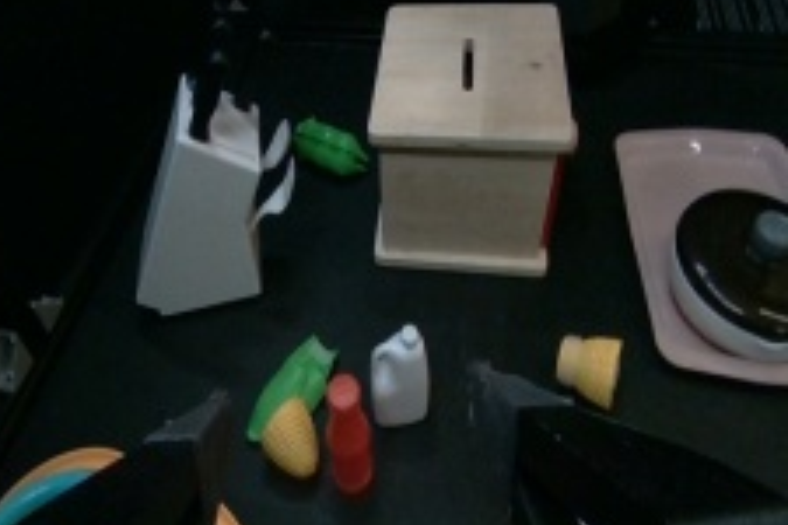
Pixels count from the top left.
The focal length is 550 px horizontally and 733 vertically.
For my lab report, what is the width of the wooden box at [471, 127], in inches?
Around 5.2 in, I'd say.
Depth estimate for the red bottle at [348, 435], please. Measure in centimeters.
Estimated at 31.1 cm.
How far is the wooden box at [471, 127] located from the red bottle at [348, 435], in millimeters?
I get 181 mm.
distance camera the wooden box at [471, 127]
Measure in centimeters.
Roughly 37.4 cm from the viewpoint.
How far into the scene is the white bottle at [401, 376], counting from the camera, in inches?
Looks like 13.3 in.
